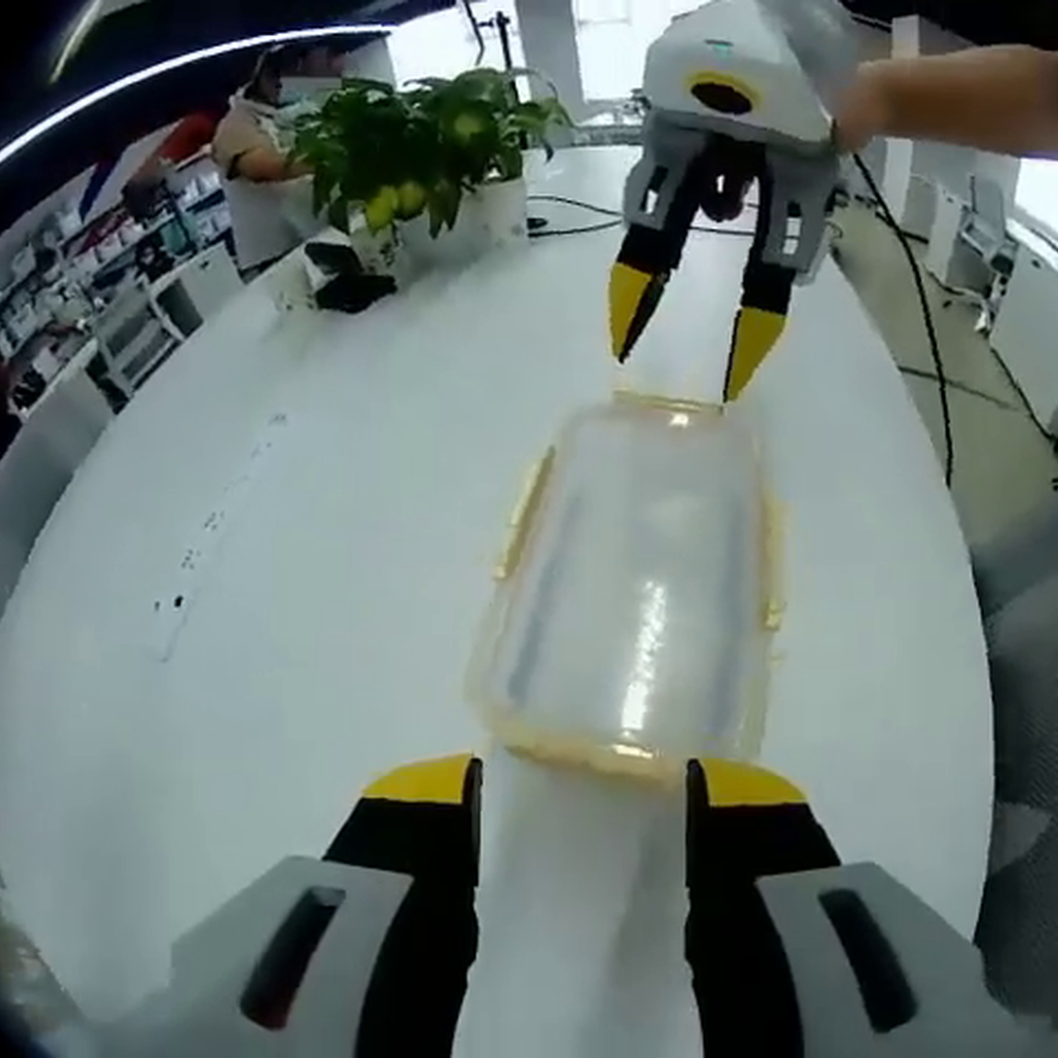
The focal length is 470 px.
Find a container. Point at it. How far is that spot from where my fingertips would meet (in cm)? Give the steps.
Where the fingertips would meet: at (574, 727), depth ≈ 12.4 cm
Container: at (633, 607), depth ≈ 25.1 cm
Forward = object depth - fingertip depth = 25.1 - 12.4 = 12.7 cm
Right of the fingertips ≈ 3.0 cm
Down from the fingertips ≈ -1.8 cm
Total distance = sqrt(forward^2 + right^2 + down^2) = sqrt(12.7^2 + 3.0^2 + (-1.8)^2) = 13.2 cm
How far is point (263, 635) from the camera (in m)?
0.253
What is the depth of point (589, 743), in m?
0.212
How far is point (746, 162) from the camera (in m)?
0.153
